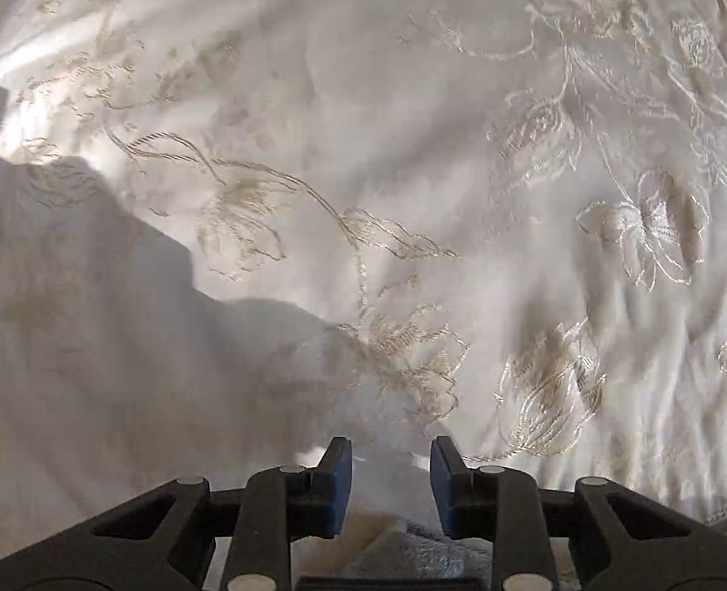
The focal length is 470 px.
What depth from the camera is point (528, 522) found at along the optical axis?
0.073 meters

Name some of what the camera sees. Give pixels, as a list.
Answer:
- little grey cloth (419, 551)

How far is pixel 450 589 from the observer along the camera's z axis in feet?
0.185

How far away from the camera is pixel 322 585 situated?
5.8cm

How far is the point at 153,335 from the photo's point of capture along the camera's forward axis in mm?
182

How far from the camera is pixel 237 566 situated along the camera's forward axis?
0.202 ft

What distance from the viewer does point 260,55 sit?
20.9 centimetres

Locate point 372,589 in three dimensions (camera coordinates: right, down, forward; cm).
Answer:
(0.1, 4.1, 5.7)

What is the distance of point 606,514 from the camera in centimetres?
7.2

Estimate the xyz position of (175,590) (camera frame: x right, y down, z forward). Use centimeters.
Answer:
(-2.8, 4.1, 5.4)

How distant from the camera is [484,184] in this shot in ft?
0.613
